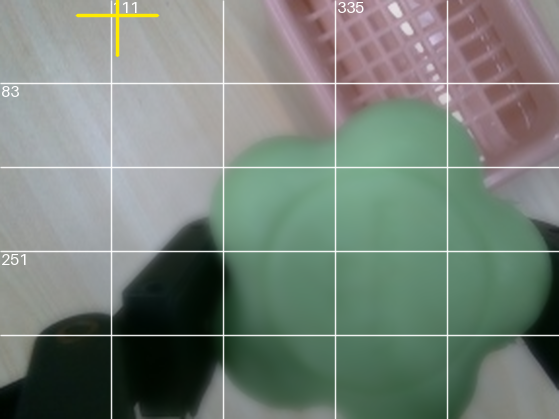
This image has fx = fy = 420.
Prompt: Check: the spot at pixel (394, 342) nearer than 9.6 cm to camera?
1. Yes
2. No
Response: 1.

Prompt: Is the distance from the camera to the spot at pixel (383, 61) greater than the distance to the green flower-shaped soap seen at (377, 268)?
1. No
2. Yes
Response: 2.

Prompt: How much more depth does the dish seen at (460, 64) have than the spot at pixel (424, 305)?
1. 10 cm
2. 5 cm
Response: 1.

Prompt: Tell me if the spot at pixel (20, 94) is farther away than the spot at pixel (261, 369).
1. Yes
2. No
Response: 1.

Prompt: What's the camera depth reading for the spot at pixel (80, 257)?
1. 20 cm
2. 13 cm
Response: 1.

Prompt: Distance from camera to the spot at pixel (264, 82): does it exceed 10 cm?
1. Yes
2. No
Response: 1.

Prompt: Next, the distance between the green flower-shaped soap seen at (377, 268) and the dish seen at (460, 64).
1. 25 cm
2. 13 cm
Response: 2.

